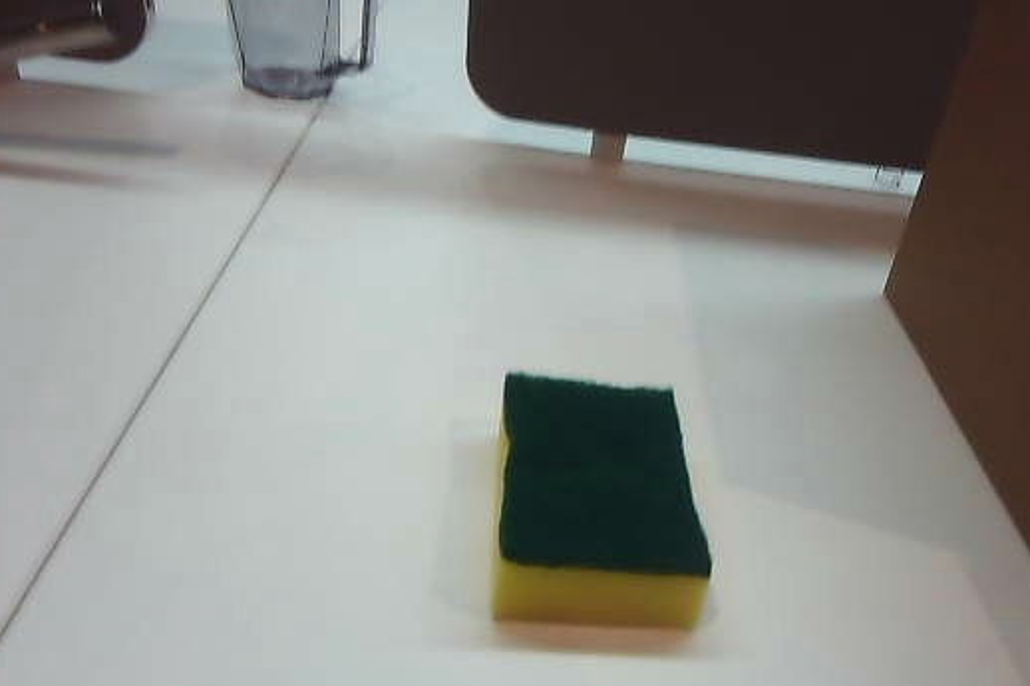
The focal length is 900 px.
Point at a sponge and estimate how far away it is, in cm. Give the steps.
Position in the image: (601, 502)
Edges: (498, 497), (696, 510)
Size in pixels = √((696 − 498)² + (510 − 497)²) = 198 px
True size ≈ 6.8 cm
Depth = focal length × true size / size in pixels = 900 × 6.8 / 198 = 30.9 cm
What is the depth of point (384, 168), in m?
0.58
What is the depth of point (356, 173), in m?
0.57
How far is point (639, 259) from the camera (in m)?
0.53
